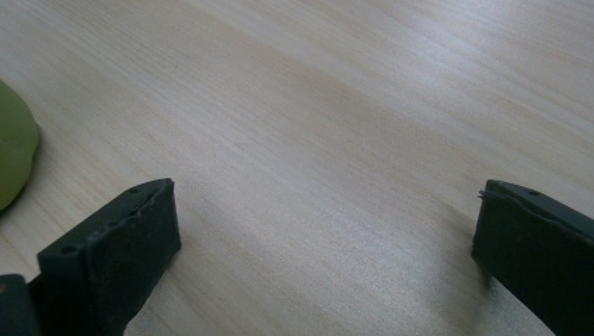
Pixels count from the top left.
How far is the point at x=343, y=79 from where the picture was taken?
~12.9 centimeters.
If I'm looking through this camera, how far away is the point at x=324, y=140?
~11.5 centimeters.
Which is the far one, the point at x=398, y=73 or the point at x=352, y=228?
The point at x=398, y=73.
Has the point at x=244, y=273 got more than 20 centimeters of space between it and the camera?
No.
